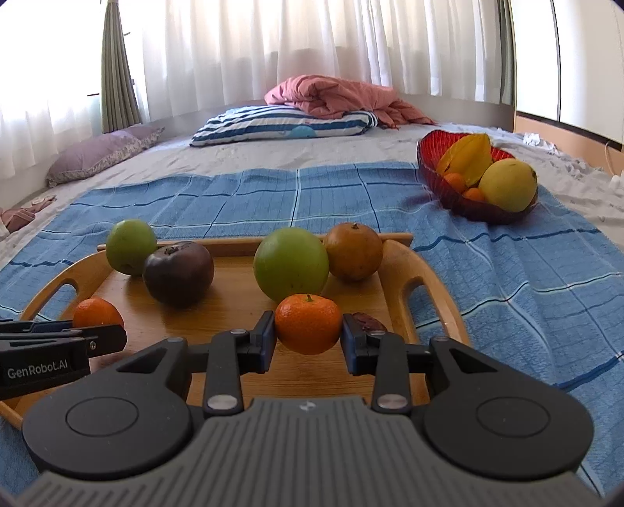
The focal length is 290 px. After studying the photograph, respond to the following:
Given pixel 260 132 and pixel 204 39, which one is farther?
pixel 204 39

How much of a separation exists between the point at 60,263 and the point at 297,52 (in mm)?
1488

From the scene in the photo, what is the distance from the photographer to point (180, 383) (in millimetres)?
71

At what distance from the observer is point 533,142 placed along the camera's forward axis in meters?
0.898

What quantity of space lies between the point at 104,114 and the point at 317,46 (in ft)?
4.024

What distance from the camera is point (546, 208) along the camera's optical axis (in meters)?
0.359

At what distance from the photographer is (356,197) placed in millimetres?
428

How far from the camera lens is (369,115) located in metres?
0.975

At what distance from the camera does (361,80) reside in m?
1.367

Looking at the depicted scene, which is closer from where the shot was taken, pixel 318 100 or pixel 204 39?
pixel 318 100

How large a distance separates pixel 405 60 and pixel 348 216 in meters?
1.395

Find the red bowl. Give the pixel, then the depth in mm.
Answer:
(433, 171), 374 mm

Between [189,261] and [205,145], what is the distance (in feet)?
3.229

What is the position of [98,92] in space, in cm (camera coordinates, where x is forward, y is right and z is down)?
(120.2, -124.3, -92.5)

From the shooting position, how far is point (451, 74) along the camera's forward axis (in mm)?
1274

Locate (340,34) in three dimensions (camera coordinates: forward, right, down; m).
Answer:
(1.247, 0.172, -1.149)

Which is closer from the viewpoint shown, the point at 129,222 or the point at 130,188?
the point at 129,222

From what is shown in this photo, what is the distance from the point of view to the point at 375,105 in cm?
111.2
